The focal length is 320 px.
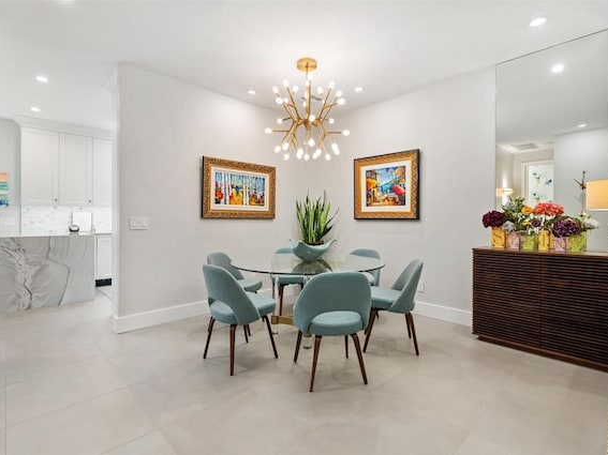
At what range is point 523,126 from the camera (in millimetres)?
3042

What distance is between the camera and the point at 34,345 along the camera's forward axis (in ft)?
9.31

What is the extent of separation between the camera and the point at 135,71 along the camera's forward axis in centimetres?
326

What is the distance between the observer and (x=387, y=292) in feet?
9.49

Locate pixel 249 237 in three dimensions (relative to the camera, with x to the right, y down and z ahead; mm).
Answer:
(-737, 130, 4261)

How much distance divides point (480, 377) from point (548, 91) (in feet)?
8.65

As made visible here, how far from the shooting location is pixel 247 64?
3179mm

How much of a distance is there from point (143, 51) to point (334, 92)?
2.10 metres

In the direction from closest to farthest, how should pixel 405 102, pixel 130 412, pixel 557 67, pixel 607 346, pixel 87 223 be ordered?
pixel 130 412 < pixel 607 346 < pixel 557 67 < pixel 405 102 < pixel 87 223

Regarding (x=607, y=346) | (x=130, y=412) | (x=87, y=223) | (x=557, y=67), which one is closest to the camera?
(x=130, y=412)

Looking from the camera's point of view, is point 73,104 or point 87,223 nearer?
point 73,104

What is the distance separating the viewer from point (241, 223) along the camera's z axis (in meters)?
4.19

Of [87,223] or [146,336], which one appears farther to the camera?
[87,223]

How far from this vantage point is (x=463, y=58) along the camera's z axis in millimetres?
3037

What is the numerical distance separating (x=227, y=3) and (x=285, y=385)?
2.73 m

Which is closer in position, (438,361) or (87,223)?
(438,361)

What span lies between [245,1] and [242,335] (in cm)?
280

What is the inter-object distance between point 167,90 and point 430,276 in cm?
365

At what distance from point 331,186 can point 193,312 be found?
2.55m

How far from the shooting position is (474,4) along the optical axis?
7.44 ft

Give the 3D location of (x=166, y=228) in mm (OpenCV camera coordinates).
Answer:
(-1531, 12, 3531)

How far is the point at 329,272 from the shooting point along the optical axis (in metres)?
2.11

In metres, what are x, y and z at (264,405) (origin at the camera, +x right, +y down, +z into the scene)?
(-0.24, 1.07, 1.90)
